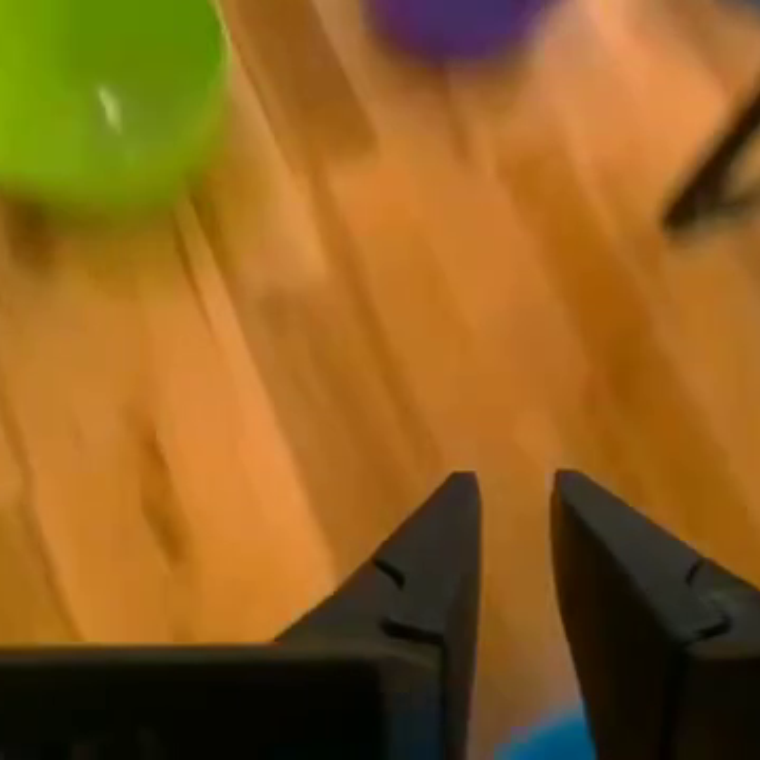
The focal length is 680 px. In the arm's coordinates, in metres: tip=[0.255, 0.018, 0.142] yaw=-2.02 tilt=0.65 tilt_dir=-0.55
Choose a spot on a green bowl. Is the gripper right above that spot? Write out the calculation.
Green bowl: at (55, 91)
Going straight down, the gripper lands at: (450, 546)
Gap right in the image ≈ -0.176 m
Gap up in the image ≈ 0.192 m
Image right, in the arm's axes = (cos(yaw), sin(yaw)) = (cos(-2.02), sin(-2.02)) = (-0.434, -0.901)
Image up, in the arm's axes = (-sin(yaw), cos(yaw)) = (0.901, -0.434)
Move = gap right · image right + gap up · image up = -0.176 · (-0.434, -0.901) + 0.192 · (0.901, -0.434) = (0.249, 0.075) m
New position = tip + move = (0.255, 0.018) + (0.249, 0.075) = (0.504, 0.093) m
Distance to move = √(0.249² + 0.075²) = 0.260 m
Lined up (within 0.02 m)? 0.260 ≥ 0.02, so no
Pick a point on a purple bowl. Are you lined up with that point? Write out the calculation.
Purple bowl: at (446, 30)
Going straight down, the gripper lands at: (450, 546)
Gap right in the image ≈ -0.004 m
Gap up in the image ≈ 0.228 m
Image right, in the arm's axes = (cos(yaw), sin(yaw)) = (cos(-2.02), sin(-2.02)) = (-0.434, -0.901)
Image up, in the arm's axes = (-sin(yaw), cos(yaw)) = (0.901, -0.434)
Move = gap right · image right + gap up · image up = -0.004 · (-0.434, -0.901) + 0.228 · (0.901, -0.434) = (0.207, -0.095) m
New position = tip + move = (0.255, 0.018) + (0.207, -0.095) = (0.462, -0.077) m
Distance to move = √(0.207² + (-0.095)²) = 0.228 m
Lined up (within 0.02 m)? 0.228 ≥ 0.02, so no
